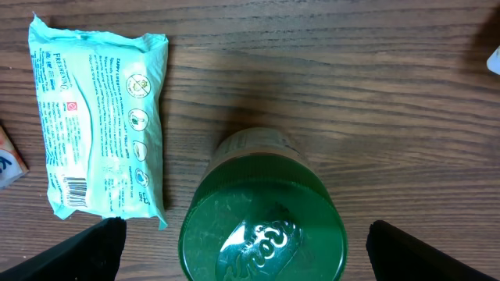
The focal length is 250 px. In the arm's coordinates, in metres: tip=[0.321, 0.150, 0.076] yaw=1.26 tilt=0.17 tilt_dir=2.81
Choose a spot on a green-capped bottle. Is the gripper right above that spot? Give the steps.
Green-capped bottle: at (262, 211)
Where the gripper would land: (247, 232)
Gap right in the picture ≈ 0.006 m
Gap up in the picture ≈ 0.012 m
Picture right, in the arm's axes = (cos(yaw), sin(yaw)) = (cos(1.26), sin(1.26)) = (0.306, 0.952)
Picture up, in the arm's axes = (-sin(yaw), cos(yaw)) = (-0.952, 0.306)
Move = gap right × picture right + gap up × picture up = 0.006 × (0.306, 0.952) + 0.012 × (-0.952, 0.306) = (-0.010, 0.009) m
Goal = tip + move = (0.321, 0.150) + (-0.010, 0.009) = (0.311, 0.159) m
Length of the move = √((-0.010)² + 0.009²) = 0.013 m
Lined up (within 0.02 m)? 0.013 < 0.02, so yes
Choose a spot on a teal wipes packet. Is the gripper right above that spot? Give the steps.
Teal wipes packet: at (101, 117)
Where the gripper would land: (247, 232)
Gap right in the picture ≈ -0.086 m
Gap up in the picture ≈ 0.031 m
Picture right, in the arm's axes = (cos(yaw), sin(yaw)) = (cos(1.26), sin(1.26)) = (0.306, 0.952)
Picture up, in the arm's axes = (-sin(yaw), cos(yaw)) = (-0.952, 0.306)
Move = gap right × picture right + gap up × picture up = -0.086 × (0.306, 0.952) + 0.031 × (-0.952, 0.306) = (-0.056, -0.072) m
Goal = tip + move = (0.321, 0.150) + (-0.056, -0.072) = (0.265, 0.078) m
Length of the move = √((-0.056)² + (-0.072)²) = 0.091 m
Lined up (within 0.02 m)? 0.091 ≥ 0.02, so no
